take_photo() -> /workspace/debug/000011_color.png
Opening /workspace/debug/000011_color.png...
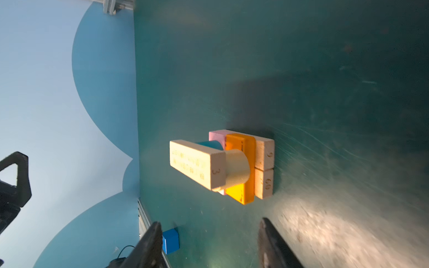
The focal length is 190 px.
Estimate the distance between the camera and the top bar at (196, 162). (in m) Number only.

0.147

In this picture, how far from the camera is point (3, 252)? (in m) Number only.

0.571

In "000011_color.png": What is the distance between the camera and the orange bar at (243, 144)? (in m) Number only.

0.167

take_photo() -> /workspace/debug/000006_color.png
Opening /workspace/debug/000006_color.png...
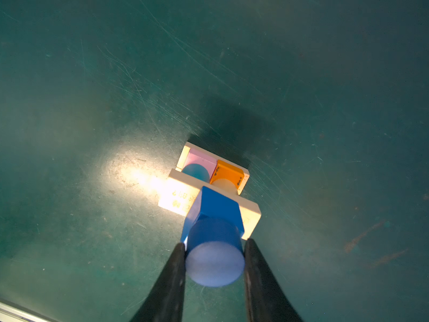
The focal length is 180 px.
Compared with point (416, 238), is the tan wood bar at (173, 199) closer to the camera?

yes

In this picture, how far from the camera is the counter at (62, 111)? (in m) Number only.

0.186

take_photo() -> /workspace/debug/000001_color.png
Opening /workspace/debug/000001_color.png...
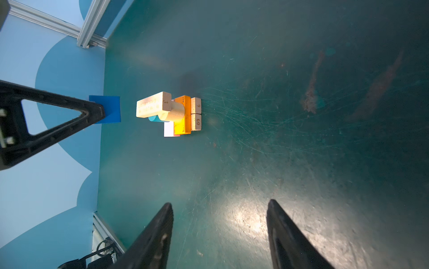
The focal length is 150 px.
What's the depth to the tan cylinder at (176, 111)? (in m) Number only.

0.225

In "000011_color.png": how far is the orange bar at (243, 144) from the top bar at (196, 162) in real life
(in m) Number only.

0.046

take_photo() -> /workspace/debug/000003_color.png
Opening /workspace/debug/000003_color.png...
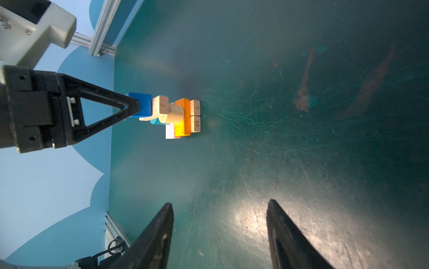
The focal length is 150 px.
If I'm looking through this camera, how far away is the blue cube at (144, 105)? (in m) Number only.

0.211

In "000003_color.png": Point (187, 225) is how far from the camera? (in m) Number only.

0.269

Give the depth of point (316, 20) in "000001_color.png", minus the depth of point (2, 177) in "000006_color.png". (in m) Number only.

-0.066

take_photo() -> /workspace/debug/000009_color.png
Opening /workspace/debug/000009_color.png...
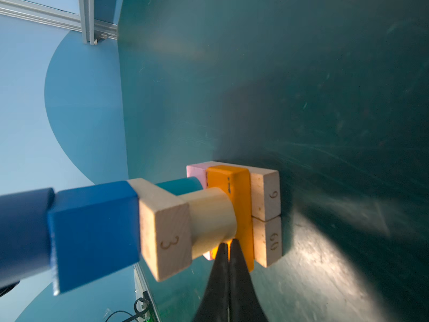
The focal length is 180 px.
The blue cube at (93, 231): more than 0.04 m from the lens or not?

yes

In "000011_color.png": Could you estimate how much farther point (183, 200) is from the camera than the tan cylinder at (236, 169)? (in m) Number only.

0.210

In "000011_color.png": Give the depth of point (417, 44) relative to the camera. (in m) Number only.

0.094

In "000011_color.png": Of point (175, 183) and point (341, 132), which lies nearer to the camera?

point (341, 132)

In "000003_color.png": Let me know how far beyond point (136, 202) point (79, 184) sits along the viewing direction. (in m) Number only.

0.186

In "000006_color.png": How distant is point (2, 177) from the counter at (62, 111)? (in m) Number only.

0.121

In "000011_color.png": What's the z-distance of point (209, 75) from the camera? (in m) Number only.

0.252

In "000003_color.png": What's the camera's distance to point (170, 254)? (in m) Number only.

0.303

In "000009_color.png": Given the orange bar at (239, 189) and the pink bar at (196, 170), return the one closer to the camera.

orange bar

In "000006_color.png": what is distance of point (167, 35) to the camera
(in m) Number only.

0.159

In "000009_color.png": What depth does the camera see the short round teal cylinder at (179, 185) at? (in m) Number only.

0.120

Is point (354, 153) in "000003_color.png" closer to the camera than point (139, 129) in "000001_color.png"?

yes

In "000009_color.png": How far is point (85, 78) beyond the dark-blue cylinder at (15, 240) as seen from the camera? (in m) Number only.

0.512

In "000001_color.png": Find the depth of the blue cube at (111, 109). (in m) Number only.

0.178

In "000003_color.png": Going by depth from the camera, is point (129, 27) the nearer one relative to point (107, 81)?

yes

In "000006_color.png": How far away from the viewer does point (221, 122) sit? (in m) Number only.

0.185

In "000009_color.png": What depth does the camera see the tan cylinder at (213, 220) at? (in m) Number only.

0.090

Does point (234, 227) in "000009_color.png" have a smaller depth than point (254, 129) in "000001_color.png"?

yes

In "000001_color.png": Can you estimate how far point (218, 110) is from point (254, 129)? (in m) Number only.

0.064

